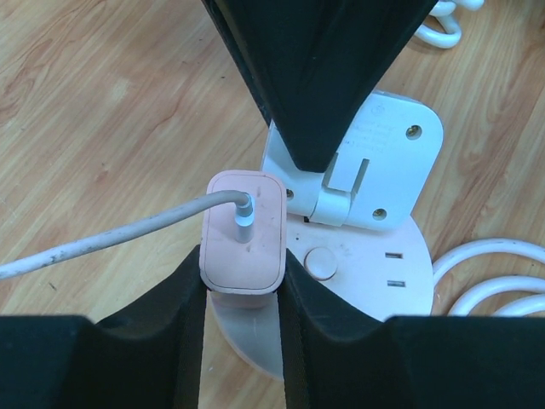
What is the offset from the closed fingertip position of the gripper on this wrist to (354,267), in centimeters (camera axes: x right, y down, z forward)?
(4.8, 0.8, 1.9)

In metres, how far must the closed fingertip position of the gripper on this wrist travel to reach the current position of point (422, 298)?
0.081

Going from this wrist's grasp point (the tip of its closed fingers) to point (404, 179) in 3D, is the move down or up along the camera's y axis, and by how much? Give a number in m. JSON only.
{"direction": "up", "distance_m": 0.030}

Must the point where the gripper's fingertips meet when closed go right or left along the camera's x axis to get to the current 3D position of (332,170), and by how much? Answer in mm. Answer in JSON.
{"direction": "right", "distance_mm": 34}

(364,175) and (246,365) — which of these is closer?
(364,175)

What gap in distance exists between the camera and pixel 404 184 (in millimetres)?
148

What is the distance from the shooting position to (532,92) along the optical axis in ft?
0.740

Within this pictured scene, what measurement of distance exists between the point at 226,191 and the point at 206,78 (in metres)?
0.169

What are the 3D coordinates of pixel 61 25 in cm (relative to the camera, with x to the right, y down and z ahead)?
(-16.5, -14.0, 27.5)

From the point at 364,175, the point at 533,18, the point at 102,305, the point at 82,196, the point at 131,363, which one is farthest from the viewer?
the point at 533,18

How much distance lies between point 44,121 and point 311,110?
211mm

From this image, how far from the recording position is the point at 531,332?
35mm

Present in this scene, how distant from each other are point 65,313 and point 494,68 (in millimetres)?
291

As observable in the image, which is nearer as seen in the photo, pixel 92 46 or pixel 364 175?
pixel 364 175

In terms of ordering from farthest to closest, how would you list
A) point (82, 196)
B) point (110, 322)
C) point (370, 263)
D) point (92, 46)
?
point (92, 46) > point (82, 196) > point (370, 263) > point (110, 322)

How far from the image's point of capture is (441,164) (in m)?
0.213

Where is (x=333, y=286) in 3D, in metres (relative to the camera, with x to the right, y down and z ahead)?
(0.027, 0.036, 0.164)

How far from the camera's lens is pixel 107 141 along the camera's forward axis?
9.22 inches

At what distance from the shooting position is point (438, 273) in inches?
7.24

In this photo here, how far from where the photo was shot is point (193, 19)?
26.7 centimetres

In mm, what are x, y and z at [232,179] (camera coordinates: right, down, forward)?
(-14, -8, 124)

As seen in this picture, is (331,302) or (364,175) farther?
(364,175)

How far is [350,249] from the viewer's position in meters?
0.170

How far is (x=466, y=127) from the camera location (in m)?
0.220

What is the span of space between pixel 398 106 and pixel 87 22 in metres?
0.259

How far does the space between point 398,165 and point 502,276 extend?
0.096 meters

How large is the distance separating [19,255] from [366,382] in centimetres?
23.4
